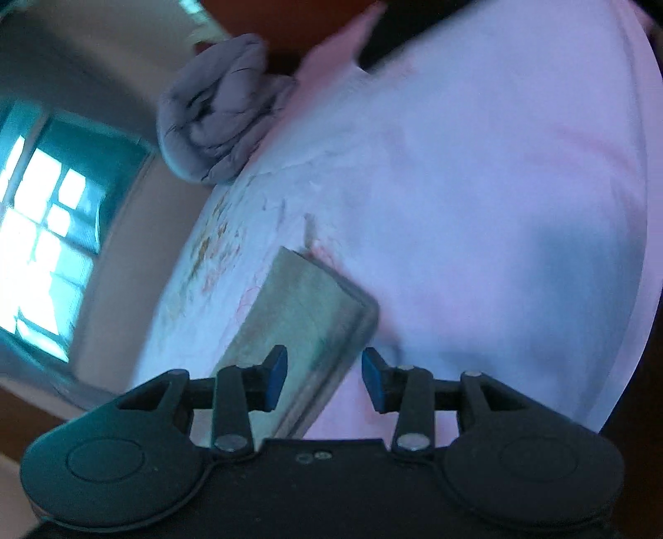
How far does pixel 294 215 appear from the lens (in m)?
0.329

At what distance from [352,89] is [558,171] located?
0.366 meters

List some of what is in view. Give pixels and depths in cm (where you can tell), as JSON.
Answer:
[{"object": "pants", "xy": [306, 314]}, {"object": "rumpled grey bedding", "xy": [216, 111], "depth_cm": 74.9}]

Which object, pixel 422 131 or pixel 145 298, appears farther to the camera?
pixel 145 298

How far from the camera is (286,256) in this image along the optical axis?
0.264 meters

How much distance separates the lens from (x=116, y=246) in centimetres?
151.6

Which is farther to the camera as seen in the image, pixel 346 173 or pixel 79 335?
pixel 79 335

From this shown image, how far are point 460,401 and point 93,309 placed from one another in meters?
2.064

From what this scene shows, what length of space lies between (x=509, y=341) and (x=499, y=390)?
0.154ft

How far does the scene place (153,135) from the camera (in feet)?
4.600

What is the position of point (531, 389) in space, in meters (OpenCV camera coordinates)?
(0.080, 0.042, 0.098)

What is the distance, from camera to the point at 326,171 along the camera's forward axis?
1.032 feet

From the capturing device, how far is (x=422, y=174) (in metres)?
0.188

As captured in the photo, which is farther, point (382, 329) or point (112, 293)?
point (112, 293)

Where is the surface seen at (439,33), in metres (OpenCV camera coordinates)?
(0.133, -0.301, 0.261)

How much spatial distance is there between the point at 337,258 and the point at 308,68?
801mm

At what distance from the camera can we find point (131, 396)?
71 mm

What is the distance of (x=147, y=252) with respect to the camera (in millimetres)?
1603
